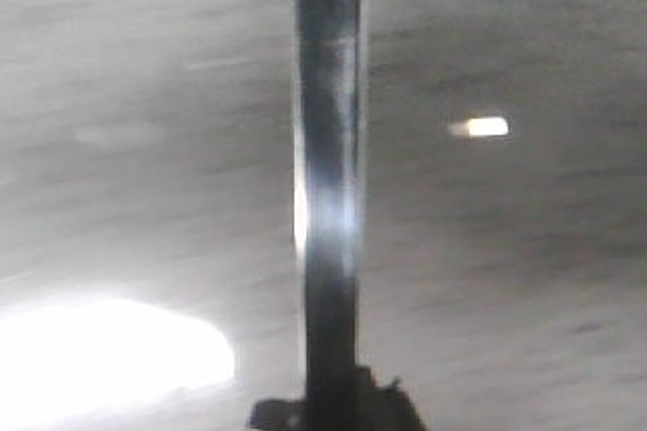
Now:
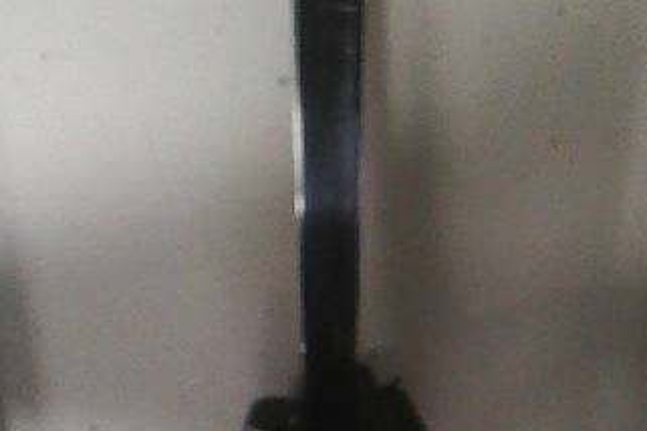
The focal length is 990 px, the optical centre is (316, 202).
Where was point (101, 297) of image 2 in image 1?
out of view
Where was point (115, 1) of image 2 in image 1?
out of view
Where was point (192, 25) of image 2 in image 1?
out of view
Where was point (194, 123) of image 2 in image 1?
out of view
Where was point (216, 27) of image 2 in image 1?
out of view
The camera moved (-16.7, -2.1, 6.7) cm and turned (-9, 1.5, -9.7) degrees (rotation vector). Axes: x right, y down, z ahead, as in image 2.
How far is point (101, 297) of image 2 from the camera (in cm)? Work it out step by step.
Same point in image 1: out of view, so can't triangulate
Depth: about 12.0 cm
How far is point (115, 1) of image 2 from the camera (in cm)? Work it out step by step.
Same point in image 1: out of view, so can't triangulate
Depth: about 11.0 cm
